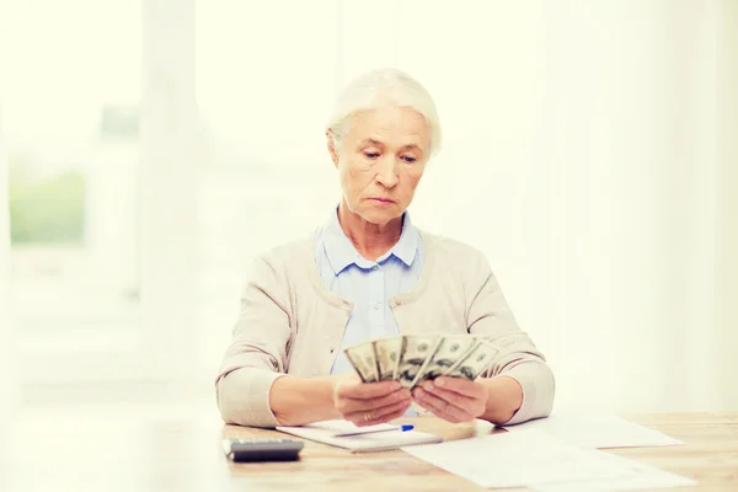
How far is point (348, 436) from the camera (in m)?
2.256
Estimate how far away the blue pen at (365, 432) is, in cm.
228.7
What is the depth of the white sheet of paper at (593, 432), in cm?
233.5
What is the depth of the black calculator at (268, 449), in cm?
213.5
